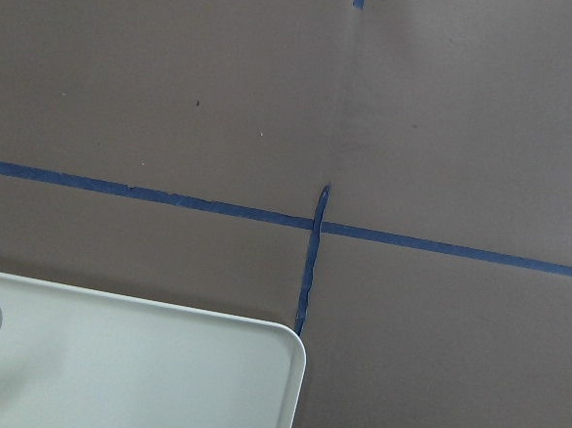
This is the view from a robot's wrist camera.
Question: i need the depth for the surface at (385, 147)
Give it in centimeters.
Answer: 43.0

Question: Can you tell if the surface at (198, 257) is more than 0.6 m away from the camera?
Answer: No.

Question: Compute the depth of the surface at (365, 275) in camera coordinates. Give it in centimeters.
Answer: 43.0

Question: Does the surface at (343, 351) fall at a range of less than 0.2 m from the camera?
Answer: No.

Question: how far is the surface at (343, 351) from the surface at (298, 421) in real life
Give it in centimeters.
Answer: 7.6

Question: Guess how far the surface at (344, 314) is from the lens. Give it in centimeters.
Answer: 42.7

